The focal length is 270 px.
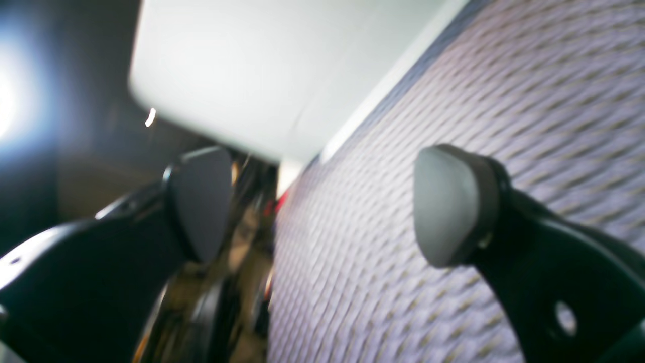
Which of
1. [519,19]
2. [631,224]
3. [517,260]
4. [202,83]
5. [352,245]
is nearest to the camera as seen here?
[517,260]

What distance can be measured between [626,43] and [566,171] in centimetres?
12.2

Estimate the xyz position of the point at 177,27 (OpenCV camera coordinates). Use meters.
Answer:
(-0.285, -0.298, 0.516)

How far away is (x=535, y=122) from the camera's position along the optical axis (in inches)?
10.65

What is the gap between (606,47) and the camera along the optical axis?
240mm

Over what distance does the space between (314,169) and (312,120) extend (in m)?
0.156

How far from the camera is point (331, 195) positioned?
0.609m

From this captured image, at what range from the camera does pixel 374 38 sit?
527mm

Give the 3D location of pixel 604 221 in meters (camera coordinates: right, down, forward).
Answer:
(0.199, 0.027, 0.193)

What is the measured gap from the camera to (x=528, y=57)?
306 mm

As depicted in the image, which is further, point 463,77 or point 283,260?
point 283,260

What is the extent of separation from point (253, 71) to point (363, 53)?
9.07 inches

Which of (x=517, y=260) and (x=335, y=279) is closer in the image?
(x=517, y=260)

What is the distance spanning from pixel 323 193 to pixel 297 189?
0.609 ft

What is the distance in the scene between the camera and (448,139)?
36.7 cm

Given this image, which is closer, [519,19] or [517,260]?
[517,260]

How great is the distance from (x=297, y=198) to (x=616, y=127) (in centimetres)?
65.7

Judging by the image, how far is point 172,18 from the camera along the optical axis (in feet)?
1.658

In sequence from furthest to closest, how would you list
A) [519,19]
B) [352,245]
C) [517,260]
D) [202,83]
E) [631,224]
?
[202,83] > [352,245] > [519,19] > [631,224] > [517,260]

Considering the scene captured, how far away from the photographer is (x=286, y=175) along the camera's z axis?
94.4 centimetres

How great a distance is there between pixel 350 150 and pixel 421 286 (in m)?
0.353

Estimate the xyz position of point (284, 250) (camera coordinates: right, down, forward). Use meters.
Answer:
(-0.113, 0.174, 0.721)

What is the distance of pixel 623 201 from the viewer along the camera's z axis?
18.9cm
